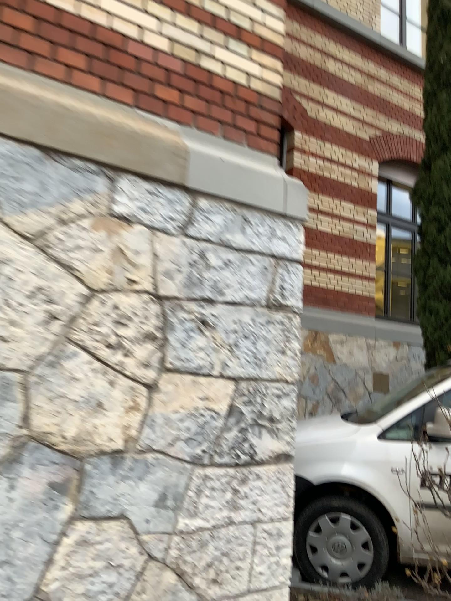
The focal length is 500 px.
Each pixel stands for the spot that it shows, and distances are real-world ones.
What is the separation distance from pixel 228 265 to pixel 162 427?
0.67m

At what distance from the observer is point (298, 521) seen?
3473mm

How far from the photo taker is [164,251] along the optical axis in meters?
1.85

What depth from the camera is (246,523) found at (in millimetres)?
1887

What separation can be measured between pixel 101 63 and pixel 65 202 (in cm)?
61

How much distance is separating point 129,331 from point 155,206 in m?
0.47

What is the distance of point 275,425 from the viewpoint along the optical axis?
203 centimetres

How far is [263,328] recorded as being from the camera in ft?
6.66

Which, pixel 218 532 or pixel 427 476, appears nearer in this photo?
pixel 218 532

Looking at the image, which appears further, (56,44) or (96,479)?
(56,44)

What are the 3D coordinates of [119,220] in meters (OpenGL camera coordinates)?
(-0.37, 0.26, -1.77)

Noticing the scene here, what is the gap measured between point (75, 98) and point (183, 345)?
96 centimetres

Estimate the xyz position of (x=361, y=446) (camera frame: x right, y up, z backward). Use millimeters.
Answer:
(920, -1021, -3354)

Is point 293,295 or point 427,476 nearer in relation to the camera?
point 293,295

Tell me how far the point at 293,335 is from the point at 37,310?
1.02 metres

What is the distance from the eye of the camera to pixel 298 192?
2.19 metres

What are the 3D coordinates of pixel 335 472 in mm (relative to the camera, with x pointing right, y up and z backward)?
(756, -1209, -3395)

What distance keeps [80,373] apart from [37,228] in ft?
1.62

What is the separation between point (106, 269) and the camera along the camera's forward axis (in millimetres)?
1726

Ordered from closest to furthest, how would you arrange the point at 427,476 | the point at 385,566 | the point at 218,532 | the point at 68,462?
the point at 68,462, the point at 218,532, the point at 427,476, the point at 385,566

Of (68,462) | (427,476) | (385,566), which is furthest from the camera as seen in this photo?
(385,566)

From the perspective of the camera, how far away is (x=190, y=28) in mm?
2135

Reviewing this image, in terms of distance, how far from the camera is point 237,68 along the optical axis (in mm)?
2248
